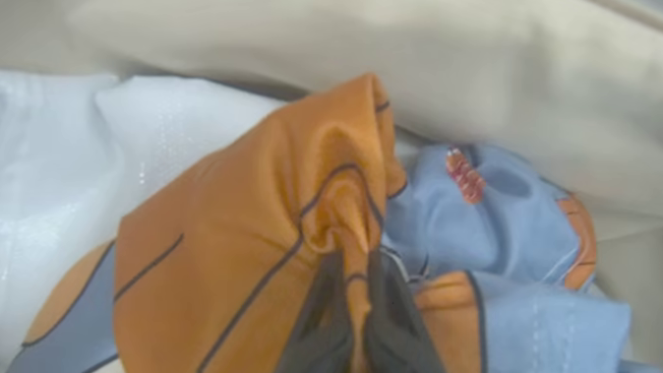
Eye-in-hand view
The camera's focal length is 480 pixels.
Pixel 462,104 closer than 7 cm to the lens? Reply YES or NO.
NO
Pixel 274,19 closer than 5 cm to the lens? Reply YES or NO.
NO
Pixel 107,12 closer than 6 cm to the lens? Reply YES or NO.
NO
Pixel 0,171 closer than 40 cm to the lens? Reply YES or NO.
YES
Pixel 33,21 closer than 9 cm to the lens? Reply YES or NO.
NO
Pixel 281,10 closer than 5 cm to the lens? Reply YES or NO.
NO
